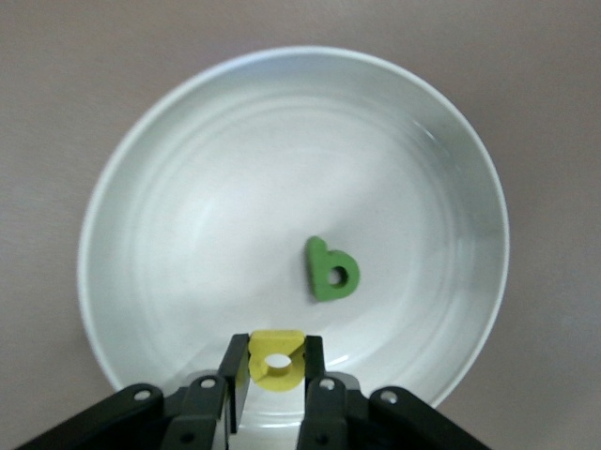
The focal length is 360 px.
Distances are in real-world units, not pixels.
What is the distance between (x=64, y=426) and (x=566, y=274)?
26.2 centimetres

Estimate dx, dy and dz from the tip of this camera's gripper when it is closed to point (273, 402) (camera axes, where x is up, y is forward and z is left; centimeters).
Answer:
(-3.5, 2.9, 0.5)

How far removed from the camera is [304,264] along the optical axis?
0.609ft

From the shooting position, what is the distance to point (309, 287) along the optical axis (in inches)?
7.42

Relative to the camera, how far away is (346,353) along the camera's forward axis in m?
0.200

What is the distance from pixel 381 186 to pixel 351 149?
0.97 inches

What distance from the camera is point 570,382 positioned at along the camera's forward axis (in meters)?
0.241

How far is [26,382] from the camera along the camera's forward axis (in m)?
0.172

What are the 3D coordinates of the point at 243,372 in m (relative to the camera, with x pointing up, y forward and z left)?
(-0.058, 0.143, 0.023)

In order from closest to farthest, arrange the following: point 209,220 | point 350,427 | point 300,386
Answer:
point 350,427 → point 209,220 → point 300,386

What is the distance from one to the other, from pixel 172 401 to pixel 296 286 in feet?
0.278

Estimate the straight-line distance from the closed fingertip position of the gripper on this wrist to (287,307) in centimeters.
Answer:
3.0

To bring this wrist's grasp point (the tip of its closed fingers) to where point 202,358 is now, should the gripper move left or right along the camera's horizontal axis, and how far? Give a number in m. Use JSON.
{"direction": "left", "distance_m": 0.039}

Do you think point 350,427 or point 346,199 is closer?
point 350,427

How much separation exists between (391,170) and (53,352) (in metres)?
0.187

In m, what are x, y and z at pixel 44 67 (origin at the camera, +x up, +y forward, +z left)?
(0.066, 0.150, 0.108)

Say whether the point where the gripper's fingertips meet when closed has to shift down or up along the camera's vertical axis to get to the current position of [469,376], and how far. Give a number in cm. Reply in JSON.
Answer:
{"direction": "down", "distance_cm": 3.3}

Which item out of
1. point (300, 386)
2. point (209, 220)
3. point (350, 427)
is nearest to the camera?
point (350, 427)

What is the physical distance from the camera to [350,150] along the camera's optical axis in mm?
179

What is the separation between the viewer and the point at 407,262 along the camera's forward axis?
0.196 metres

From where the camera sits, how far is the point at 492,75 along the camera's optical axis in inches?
7.49

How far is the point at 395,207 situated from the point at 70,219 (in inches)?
6.13

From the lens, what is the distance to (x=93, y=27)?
0.151 m

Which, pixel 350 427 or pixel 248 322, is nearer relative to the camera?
pixel 350 427

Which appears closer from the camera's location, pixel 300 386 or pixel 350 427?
pixel 350 427

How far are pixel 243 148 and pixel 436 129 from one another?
9.1cm

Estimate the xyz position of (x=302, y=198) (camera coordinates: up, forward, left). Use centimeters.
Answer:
(1.4, 17.9, 0.0)
